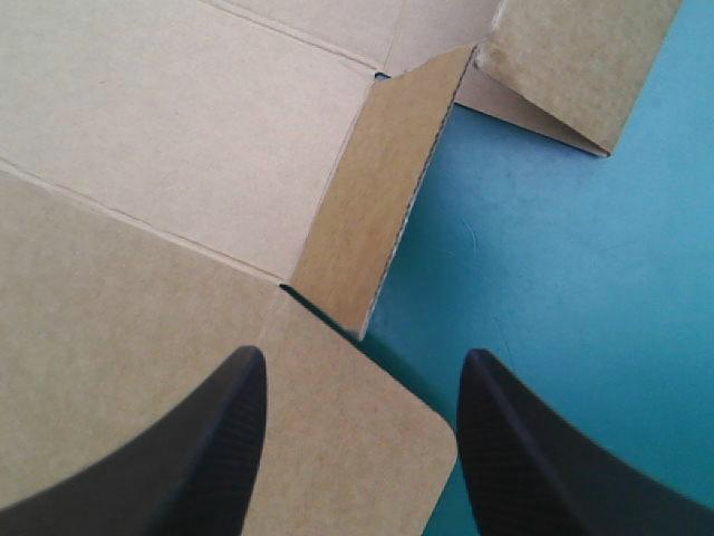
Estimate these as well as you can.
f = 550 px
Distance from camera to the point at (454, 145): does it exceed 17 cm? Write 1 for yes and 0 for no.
1

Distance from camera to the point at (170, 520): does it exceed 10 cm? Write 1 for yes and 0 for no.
0

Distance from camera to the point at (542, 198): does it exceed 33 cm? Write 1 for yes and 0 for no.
0

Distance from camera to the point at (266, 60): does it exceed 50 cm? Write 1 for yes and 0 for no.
0

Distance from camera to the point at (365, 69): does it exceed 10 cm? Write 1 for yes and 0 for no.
1

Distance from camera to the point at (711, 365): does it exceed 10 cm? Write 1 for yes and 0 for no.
1

